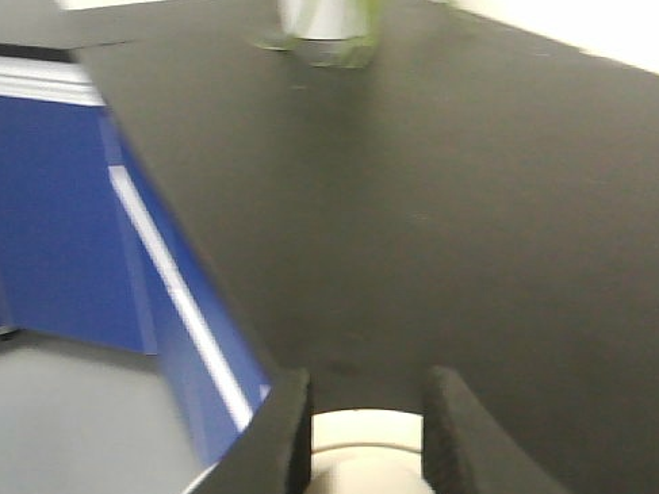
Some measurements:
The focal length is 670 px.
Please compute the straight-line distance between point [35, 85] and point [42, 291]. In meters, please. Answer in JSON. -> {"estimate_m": 0.50}
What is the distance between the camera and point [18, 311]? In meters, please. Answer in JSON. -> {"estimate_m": 1.59}
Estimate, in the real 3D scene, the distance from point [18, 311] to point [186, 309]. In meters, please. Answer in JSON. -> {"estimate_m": 0.89}
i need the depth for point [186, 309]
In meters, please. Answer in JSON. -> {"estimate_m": 0.88}
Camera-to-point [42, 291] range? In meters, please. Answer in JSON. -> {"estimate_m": 1.54}
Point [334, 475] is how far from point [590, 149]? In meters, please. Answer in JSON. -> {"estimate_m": 0.73}
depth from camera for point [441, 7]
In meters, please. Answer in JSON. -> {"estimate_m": 1.37}
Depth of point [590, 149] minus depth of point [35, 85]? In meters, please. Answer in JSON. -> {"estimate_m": -0.50}
